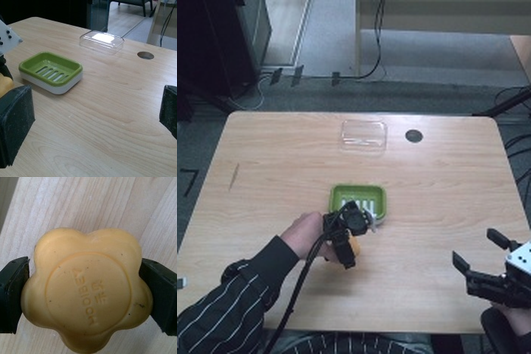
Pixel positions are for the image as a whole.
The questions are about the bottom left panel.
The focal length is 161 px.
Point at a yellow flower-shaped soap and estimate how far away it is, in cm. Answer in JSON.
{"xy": [86, 287], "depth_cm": 6.4}
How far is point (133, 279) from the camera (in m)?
0.067
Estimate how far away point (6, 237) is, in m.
0.125
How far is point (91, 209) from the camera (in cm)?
11.8
